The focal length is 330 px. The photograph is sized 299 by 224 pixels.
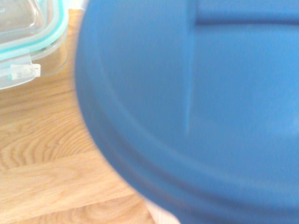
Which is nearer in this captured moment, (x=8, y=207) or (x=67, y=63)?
(x=8, y=207)

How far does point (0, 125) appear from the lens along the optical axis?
1.140ft

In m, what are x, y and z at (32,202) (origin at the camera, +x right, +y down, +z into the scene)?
(-0.107, 0.083, 0.309)

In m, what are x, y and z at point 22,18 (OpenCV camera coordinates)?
(-0.135, -0.099, 0.363)

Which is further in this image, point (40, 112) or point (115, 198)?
point (40, 112)

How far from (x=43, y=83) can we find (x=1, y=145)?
0.08 meters

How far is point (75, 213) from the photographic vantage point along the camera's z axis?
0.30 metres

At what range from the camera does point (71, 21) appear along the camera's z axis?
0.41 m

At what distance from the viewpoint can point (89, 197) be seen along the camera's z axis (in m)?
0.31

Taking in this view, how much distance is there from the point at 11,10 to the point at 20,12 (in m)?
0.03

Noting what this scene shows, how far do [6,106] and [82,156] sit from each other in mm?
103

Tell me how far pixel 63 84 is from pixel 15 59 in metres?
0.06

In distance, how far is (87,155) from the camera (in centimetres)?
32.8

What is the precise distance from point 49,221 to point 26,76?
5.30 inches

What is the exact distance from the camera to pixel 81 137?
13.27 inches

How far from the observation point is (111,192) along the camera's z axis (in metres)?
0.31

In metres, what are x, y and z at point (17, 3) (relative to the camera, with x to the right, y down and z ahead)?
(-0.145, -0.120, 0.377)

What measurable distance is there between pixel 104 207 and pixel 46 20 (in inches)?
7.34

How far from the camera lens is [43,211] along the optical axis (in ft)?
1.00

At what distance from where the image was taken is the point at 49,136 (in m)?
0.34

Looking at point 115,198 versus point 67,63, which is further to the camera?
point 67,63
